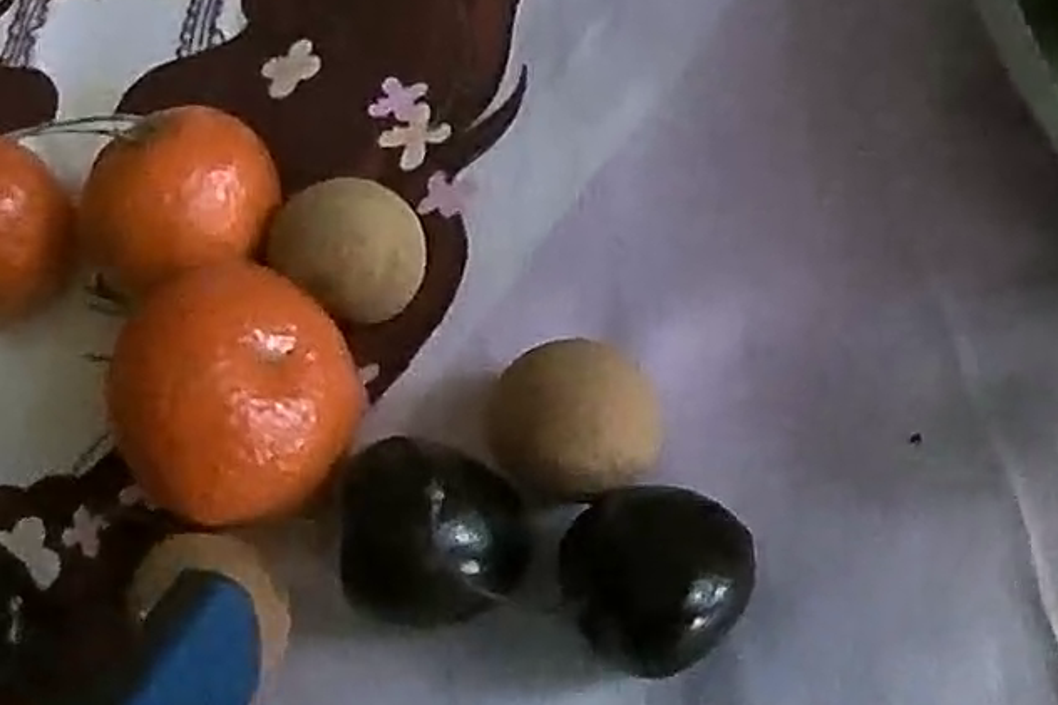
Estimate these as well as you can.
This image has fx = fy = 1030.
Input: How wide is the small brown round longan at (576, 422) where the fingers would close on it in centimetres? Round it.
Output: The physical width of the small brown round longan at (576, 422) comes out to 3 cm.
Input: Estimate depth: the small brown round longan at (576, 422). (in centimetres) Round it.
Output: Relative to the camera, the small brown round longan at (576, 422) sits at a depth of 15 cm.
